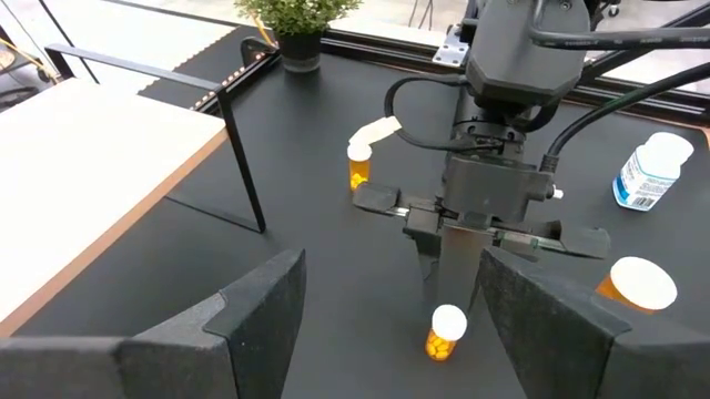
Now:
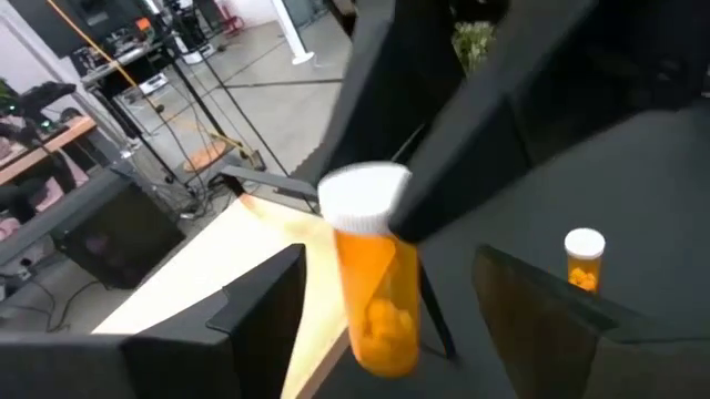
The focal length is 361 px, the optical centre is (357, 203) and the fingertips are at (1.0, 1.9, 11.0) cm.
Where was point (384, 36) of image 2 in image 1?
out of view
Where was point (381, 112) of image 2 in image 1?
out of view
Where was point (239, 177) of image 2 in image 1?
[73, 58]
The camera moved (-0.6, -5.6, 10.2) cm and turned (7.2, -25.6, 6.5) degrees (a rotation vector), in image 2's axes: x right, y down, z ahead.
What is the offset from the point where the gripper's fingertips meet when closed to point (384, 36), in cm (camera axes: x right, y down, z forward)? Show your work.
Same point in image 1: out of view, so can't triangulate
Estimated depth: about 10.3 cm
Right of the camera = (x - centre x) * depth / focal length = (384 - 357) * 10.3 / 361 = 0.8 cm
Down from the camera = (y - centre y) * depth / focal length = (36 - 203) * 10.3 / 361 = -4.8 cm
Offset = (right, down, depth) - fingertips = (0.8, -4.8, 10.3) - (1.0, 1.9, 11.0) = (-0.2, -6.7, -0.7) cm
Between the fingers? no
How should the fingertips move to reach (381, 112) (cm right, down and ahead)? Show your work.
Same point in image 1: out of view, so can't triangulate
Estimated depth: about 10.8 cm
Right of the camera = (x - centre x) * depth / focal length = (381 - 357) * 10.8 / 361 = 0.7 cm
Down from the camera = (y - centre y) * depth / focal length = (112 - 203) * 10.8 / 361 = -2.7 cm
Offset = (right, down, depth) - fingertips = (0.7, -2.7, 10.8) - (1.0, 1.9, 11.0) = (-0.3, -4.6, -0.2) cm
Between the fingers? no
